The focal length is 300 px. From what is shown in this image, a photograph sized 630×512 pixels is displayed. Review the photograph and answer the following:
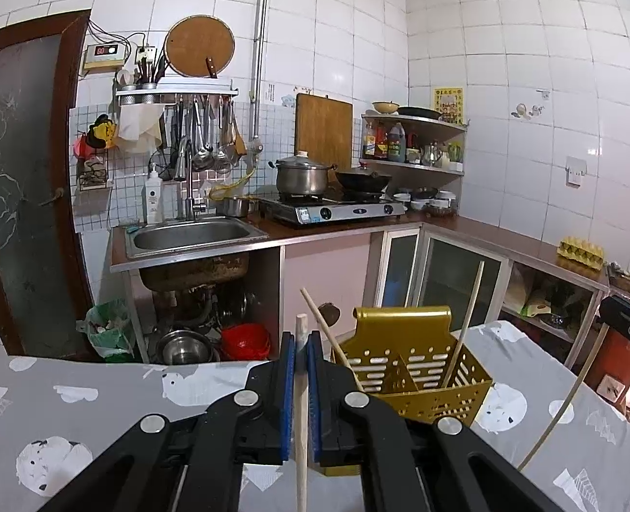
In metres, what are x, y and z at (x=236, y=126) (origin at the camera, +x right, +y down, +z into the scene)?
(-0.382, -0.648, 1.363)

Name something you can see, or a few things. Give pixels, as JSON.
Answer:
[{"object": "pale wooden chopstick", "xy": [301, 424]}]

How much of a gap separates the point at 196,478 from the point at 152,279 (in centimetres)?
105.4

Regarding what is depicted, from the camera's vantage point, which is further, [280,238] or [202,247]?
[280,238]

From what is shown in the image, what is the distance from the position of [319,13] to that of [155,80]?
1.146 metres

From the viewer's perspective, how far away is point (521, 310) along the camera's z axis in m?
1.239

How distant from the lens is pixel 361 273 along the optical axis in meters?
1.530

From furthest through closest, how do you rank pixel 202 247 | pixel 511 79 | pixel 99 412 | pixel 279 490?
pixel 511 79, pixel 202 247, pixel 99 412, pixel 279 490

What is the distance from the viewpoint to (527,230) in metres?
1.579

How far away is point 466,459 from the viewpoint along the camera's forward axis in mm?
46

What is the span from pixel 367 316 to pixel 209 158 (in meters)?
1.255

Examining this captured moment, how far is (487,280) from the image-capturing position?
52.90 inches

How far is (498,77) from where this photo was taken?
148.3cm

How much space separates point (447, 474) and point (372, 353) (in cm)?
25.7

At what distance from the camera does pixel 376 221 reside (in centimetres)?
146.2

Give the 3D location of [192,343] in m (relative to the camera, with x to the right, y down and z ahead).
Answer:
(-0.515, 0.366, 1.148)

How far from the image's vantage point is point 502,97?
4.958ft

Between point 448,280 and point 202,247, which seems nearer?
point 202,247
